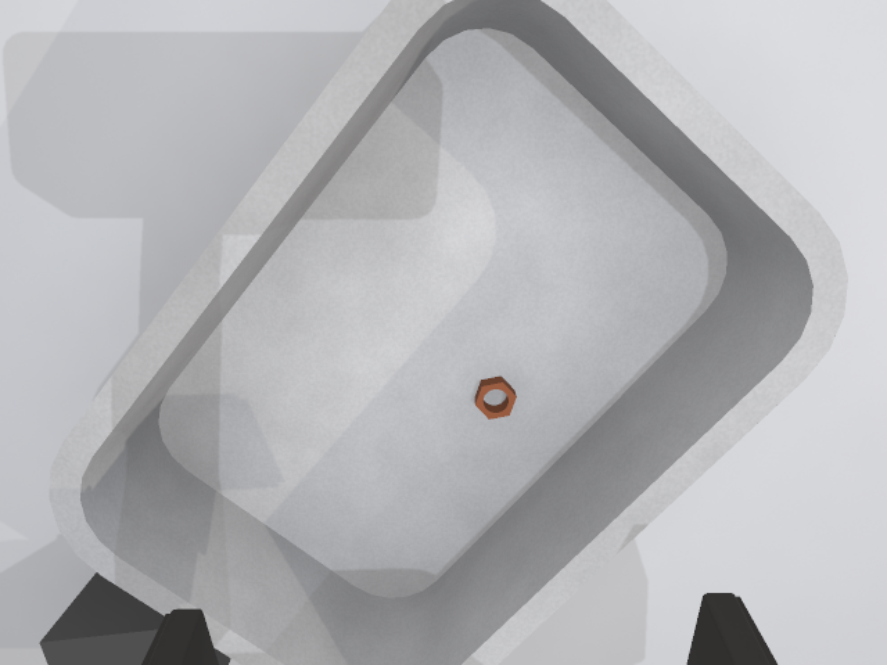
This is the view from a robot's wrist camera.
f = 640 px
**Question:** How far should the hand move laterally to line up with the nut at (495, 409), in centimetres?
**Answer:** right by 1.3 centimetres

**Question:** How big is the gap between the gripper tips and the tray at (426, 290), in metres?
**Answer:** 0.083 metres

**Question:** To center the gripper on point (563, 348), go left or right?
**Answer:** right

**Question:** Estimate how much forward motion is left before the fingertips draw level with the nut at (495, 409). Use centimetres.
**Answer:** 6.3 centimetres

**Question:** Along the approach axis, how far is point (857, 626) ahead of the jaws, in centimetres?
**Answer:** 5.3 centimetres

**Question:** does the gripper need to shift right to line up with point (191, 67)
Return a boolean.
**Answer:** false

